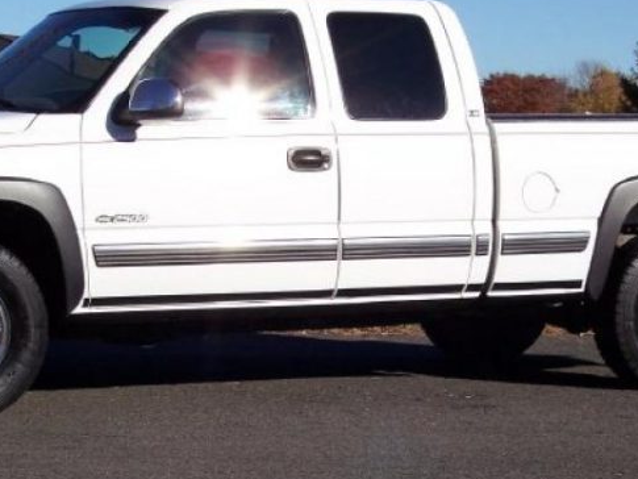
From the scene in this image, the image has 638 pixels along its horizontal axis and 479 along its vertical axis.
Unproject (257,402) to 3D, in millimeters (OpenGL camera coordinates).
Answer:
(-321, -843, -8423)

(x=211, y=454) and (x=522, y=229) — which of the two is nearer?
(x=211, y=454)

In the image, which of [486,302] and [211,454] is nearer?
[211,454]

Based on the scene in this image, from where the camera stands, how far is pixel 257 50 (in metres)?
8.35

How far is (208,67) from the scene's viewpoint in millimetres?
8185

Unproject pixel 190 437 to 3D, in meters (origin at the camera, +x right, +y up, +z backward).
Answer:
(-0.59, -0.91, -7.42)

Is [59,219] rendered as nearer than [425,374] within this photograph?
Yes

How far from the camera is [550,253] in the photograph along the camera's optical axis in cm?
879

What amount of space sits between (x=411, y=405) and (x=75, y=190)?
2.10 meters

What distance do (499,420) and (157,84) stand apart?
7.75 ft

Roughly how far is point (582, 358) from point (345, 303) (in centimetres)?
285

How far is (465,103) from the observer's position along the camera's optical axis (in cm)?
865

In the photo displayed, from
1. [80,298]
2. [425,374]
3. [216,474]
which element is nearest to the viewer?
[216,474]

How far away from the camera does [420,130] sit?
847 centimetres

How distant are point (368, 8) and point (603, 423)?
98.4 inches

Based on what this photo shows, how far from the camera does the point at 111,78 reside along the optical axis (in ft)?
26.2

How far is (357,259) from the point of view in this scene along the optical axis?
27.2 ft

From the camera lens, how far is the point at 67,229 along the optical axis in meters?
7.72

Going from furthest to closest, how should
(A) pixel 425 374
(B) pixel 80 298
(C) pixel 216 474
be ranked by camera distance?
1. (A) pixel 425 374
2. (B) pixel 80 298
3. (C) pixel 216 474

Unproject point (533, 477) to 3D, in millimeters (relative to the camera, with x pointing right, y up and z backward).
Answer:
(893, -989, -6779)

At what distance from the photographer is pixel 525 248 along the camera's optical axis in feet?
28.6

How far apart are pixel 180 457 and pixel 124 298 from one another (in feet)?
3.95

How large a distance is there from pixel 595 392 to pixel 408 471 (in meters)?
2.59
